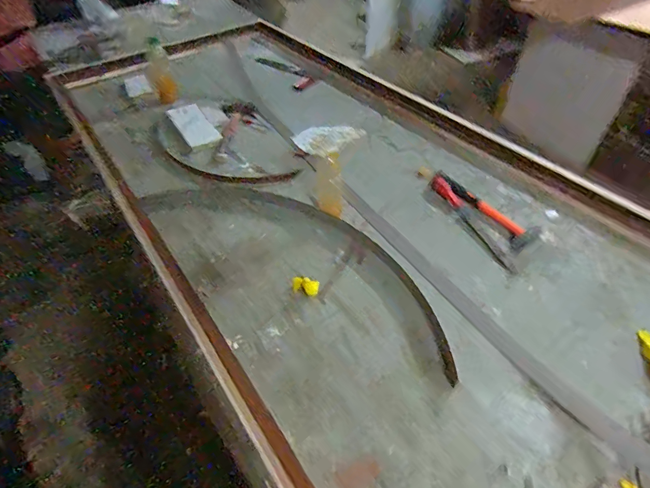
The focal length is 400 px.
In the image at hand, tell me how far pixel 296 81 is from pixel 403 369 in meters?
0.992

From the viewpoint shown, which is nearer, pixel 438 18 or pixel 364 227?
pixel 364 227

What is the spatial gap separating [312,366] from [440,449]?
0.242 m

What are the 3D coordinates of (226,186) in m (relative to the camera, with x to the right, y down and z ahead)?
(-0.252, -0.148, 1.027)

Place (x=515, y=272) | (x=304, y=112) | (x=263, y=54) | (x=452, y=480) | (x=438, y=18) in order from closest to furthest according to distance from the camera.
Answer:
(x=452, y=480) < (x=515, y=272) < (x=438, y=18) < (x=263, y=54) < (x=304, y=112)

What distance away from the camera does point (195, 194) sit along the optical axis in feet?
3.260

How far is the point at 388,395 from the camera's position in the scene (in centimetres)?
67.9

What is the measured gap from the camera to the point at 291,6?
4.035ft

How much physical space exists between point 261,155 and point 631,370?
1.109 metres

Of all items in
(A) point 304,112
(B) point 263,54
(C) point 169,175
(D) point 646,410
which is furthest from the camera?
(A) point 304,112

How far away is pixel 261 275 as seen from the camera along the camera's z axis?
0.848m

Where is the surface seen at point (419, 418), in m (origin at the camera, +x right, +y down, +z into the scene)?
(0.150, 0.280, 0.649)

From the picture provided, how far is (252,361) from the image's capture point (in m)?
0.719

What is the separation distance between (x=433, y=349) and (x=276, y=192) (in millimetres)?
534

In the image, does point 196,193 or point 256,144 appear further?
point 256,144

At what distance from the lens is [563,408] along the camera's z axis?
622mm

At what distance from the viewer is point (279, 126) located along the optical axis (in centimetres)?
135.5

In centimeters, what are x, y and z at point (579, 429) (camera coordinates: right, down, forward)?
(37.3, 27.3, 60.2)

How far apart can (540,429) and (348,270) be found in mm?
418

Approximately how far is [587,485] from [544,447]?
0.069 m

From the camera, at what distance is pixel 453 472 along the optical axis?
0.593 metres

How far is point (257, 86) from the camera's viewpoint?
1.251 m

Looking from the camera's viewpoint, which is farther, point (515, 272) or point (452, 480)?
point (515, 272)
